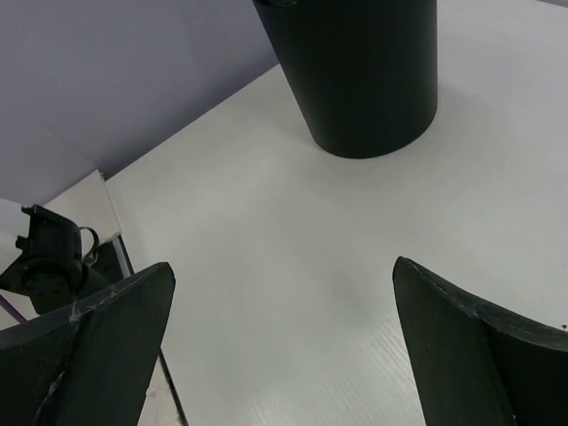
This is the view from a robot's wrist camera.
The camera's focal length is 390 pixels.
Q1. How far off is point (x=535, y=76) from whoever took this picture? Report lengths in centimeters. Number only.
A1. 47.4

Q2. Depth estimate for point (x=170, y=17), please. Report lengths in centimeters. Number only.
A2. 59.6

Q3. From where this photo was taken, how far away is point (x=100, y=102)? Report lengths in centimeters. Number only.
A3. 62.2

